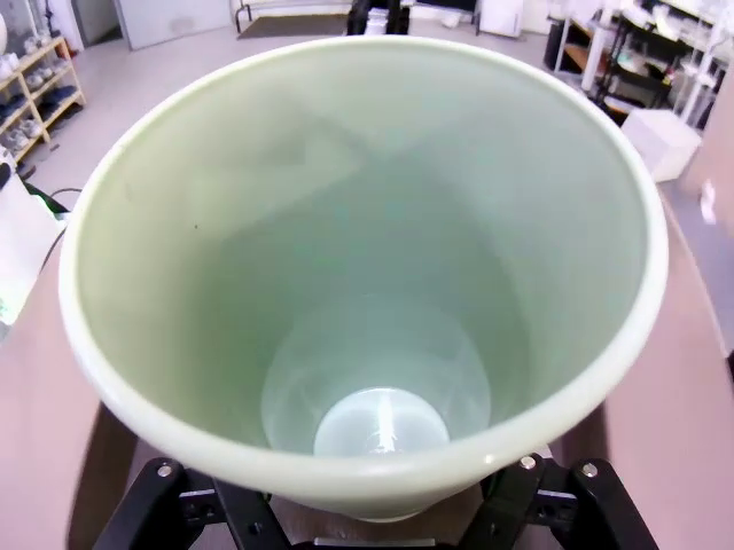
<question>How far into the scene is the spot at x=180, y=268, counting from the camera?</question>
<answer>10.1 cm</answer>
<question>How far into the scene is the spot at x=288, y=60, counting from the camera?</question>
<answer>10.1 cm</answer>
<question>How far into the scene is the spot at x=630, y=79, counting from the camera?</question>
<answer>180.1 cm</answer>
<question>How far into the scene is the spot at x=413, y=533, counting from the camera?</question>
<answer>18.6 cm</answer>
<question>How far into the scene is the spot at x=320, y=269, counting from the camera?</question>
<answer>14.1 cm</answer>
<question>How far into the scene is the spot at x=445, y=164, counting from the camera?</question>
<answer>11.6 cm</answer>
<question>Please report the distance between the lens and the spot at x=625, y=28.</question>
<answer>162.3 cm</answer>
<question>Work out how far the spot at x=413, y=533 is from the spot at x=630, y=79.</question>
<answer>252.7 cm</answer>
